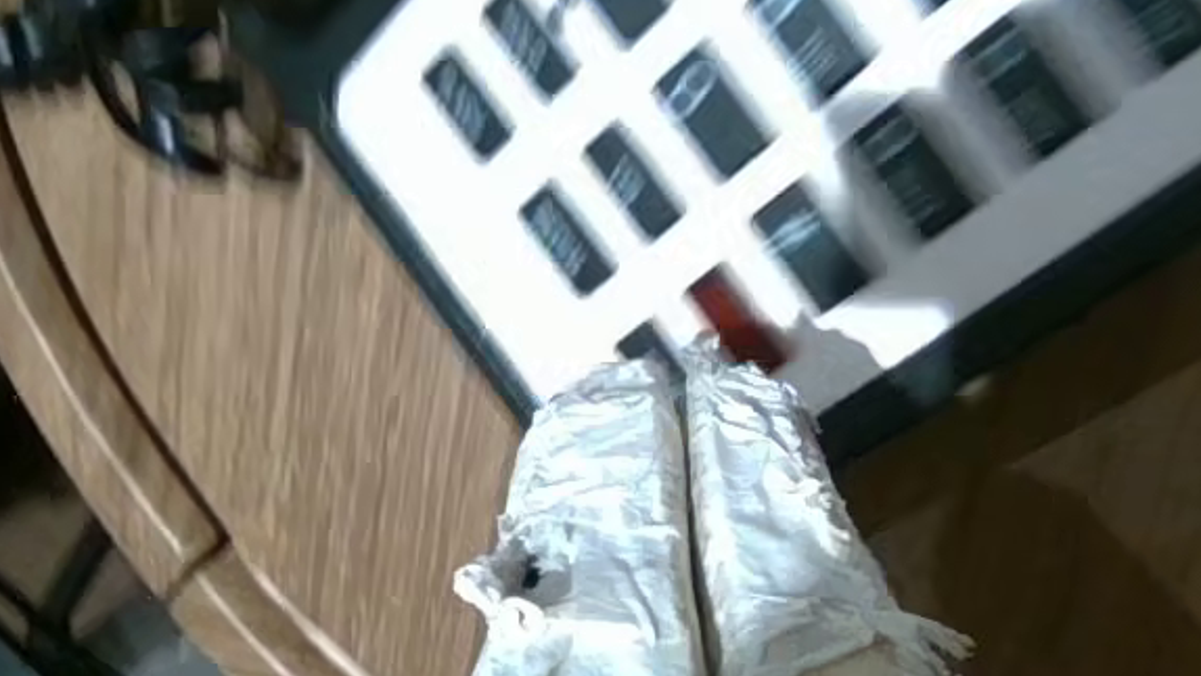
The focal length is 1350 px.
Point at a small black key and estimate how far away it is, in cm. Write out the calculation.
Location: (695, 95)
Edges: (676, 64), (750, 160)
Size in the image = sqrt((750 - 676)^2 + (160 - 64)^2) = 121 px
Physical size: about 1.5 cm
Depth = focal length * physical size / size in the image = 1350 * 1.5 / 121 = 16.7 cm
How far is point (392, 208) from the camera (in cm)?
19.0
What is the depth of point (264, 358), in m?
0.242
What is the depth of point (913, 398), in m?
0.166
